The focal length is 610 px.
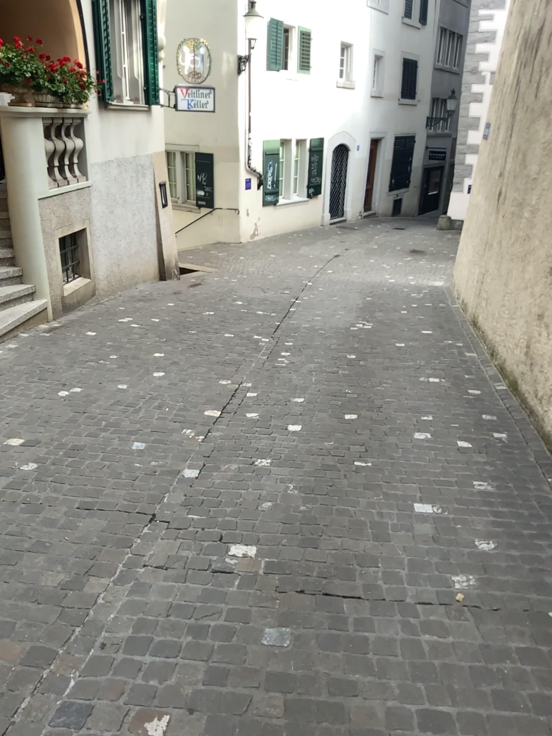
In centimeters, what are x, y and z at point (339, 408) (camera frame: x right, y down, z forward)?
(49, 37, 466)

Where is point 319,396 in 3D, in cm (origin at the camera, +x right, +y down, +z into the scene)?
(35, 29, 488)

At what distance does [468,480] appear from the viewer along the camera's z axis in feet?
11.5

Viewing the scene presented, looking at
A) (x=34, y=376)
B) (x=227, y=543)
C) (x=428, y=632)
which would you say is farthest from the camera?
(x=34, y=376)

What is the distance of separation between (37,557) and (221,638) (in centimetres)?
96

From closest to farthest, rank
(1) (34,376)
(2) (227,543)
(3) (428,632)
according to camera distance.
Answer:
(3) (428,632) < (2) (227,543) < (1) (34,376)

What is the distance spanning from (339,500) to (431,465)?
778mm

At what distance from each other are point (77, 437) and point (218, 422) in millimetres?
947

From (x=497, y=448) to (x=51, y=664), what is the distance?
2.98 m

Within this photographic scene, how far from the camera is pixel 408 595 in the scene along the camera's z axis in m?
2.44

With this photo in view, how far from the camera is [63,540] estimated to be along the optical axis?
2.77 m

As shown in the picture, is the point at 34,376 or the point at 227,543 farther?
the point at 34,376

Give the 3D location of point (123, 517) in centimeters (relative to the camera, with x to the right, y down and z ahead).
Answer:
(-74, 77, 299)

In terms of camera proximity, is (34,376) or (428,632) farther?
(34,376)

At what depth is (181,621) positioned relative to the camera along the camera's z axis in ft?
7.46

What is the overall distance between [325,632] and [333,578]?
34cm

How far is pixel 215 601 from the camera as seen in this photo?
7.84 feet

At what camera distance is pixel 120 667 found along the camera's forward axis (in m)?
2.04

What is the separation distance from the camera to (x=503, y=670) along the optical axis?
2.06 metres

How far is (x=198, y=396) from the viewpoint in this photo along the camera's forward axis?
4.73 metres

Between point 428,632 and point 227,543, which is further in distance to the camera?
point 227,543

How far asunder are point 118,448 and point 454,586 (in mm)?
2150

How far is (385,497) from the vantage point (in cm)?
328
